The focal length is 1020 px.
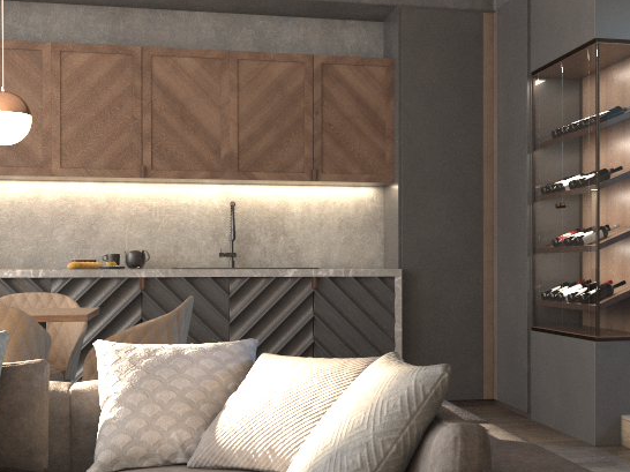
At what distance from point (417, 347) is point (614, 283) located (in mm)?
1885

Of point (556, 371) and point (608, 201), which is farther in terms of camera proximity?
point (556, 371)

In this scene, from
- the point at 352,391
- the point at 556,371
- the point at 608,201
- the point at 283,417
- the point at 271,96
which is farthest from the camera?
the point at 271,96

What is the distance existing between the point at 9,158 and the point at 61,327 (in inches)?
69.3

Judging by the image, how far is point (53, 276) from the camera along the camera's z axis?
653cm

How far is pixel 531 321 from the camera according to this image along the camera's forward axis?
6.33 metres

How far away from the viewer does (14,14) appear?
7.14 meters

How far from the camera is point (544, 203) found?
615 centimetres

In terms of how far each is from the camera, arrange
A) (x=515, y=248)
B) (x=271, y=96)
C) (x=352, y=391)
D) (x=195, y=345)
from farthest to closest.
(x=271, y=96) → (x=515, y=248) → (x=195, y=345) → (x=352, y=391)

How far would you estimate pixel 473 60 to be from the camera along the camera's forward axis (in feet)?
23.1

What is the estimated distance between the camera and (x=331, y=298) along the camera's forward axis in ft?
22.3

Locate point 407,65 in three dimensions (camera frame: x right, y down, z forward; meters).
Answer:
(0.64, -1.17, 6.98)

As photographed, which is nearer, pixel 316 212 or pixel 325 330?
pixel 325 330

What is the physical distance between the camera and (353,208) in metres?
7.41

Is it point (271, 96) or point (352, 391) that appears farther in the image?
point (271, 96)

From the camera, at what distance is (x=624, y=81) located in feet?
17.7

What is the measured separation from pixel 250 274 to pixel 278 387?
12.3ft

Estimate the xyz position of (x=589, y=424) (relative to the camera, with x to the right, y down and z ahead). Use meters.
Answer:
(1.49, 1.02, 5.40)

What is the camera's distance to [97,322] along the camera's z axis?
660cm

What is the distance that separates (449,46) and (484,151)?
760 millimetres

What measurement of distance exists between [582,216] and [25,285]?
344 centimetres

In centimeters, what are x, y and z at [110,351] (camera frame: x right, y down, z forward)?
(-63, 36, 324)

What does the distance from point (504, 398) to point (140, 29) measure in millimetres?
3564
